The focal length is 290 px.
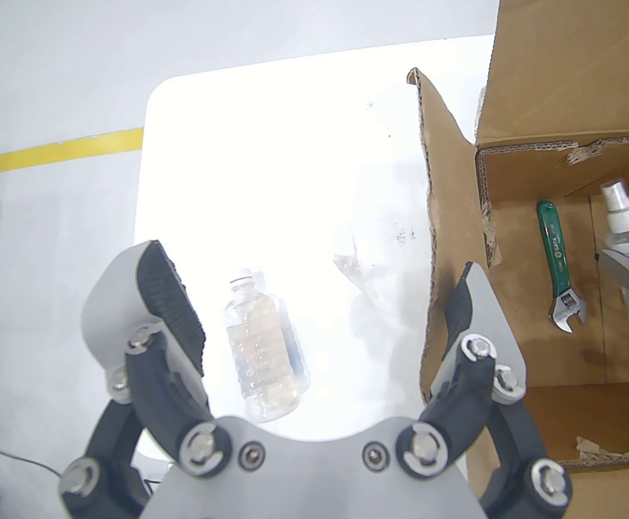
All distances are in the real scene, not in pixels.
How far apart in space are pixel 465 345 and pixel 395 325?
0.29 meters

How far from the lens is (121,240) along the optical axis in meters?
1.19

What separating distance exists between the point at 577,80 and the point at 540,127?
0.118 ft

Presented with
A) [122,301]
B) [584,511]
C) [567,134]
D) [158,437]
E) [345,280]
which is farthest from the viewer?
[345,280]

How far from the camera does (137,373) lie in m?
0.08

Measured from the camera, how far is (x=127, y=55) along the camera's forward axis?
126.1 centimetres

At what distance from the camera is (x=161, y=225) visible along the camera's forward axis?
1.466 ft

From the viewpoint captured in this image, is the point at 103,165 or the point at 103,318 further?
the point at 103,165

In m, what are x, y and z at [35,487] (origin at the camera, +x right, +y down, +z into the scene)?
(-1.204, 0.984, 1.152)

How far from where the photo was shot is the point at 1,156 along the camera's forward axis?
53.91 inches

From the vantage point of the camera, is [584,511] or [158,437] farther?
[584,511]

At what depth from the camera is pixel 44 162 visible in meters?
1.31

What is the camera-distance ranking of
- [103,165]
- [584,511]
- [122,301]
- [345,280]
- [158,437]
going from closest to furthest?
[158,437]
[122,301]
[584,511]
[345,280]
[103,165]

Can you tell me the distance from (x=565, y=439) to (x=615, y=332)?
7.51 inches

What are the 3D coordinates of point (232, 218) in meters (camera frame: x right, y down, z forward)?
(-0.120, -0.059, 0.426)

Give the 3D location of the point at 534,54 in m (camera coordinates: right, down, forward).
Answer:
(0.138, -0.129, 0.167)

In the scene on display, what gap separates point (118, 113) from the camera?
124.4cm

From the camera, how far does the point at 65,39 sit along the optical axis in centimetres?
135.0

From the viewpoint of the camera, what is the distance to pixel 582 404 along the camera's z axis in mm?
272

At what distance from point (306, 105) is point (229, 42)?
1.06m

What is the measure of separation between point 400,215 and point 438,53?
241mm

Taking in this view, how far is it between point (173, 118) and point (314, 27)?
96.0cm

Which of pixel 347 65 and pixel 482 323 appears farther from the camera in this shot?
pixel 347 65
